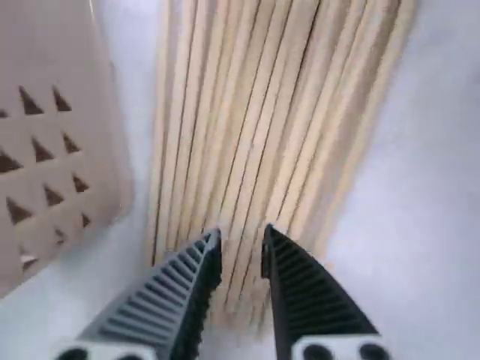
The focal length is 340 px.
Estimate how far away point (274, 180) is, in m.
0.16
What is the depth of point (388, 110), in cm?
14.6
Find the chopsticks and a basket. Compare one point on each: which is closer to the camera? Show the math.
Chopsticks: pixel (270, 113), depth ≈ 15.1 cm
Basket: pixel (53, 150), depth ≈ 12.6 cm
Compare the depths: 12.6 < 15.1
Answer: basket
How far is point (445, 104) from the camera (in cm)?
14.2
